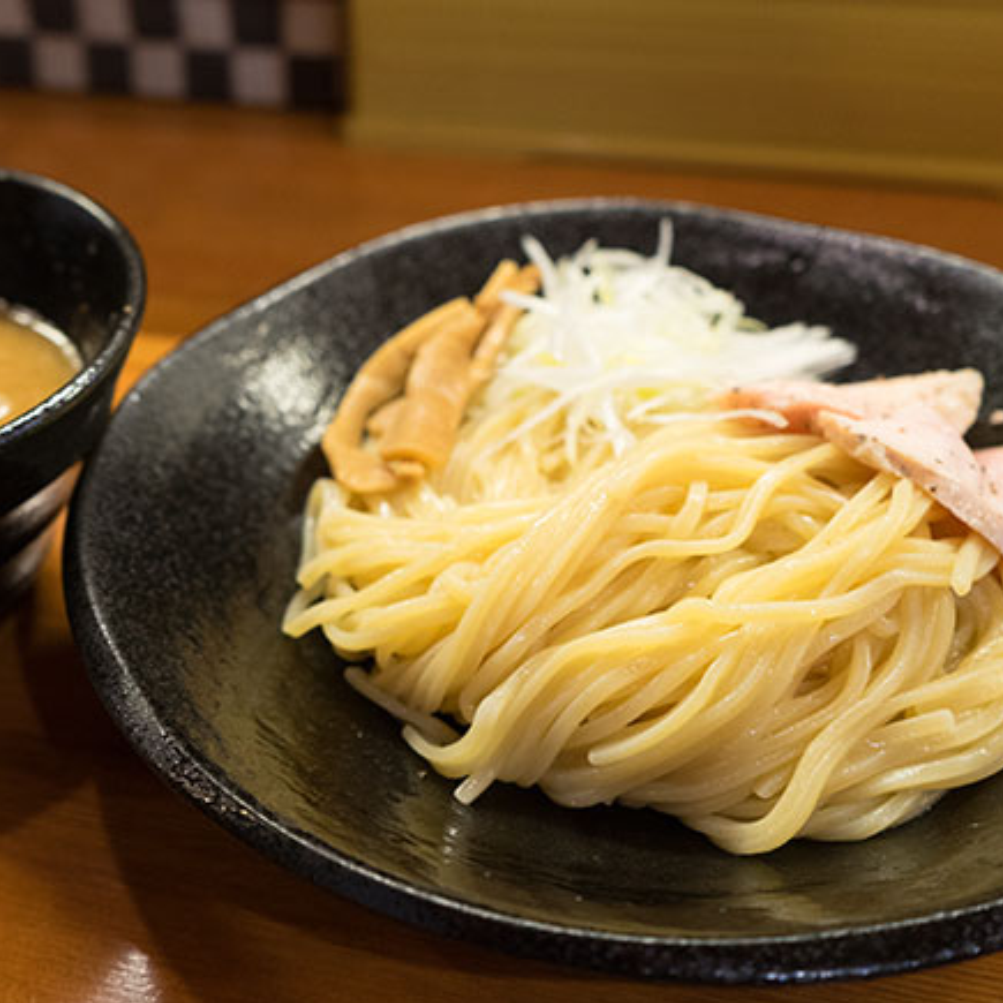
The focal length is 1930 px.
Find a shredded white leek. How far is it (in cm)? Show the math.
Position in the image: (637, 347)
Endpoints: (508, 351), (854, 347)
Size in pixels = √((854 − 508)² + (351 − 347)²) = 346 px
Real size ≈ 8.3 cm
Depth = focal length × real size / size in pixels = 1930 × 8.3 / 346 = 46.3 cm
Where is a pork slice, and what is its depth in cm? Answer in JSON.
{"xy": [997, 494], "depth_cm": 40.2}
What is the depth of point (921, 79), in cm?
59.7
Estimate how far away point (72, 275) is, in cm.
44.9
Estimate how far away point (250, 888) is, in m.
0.38
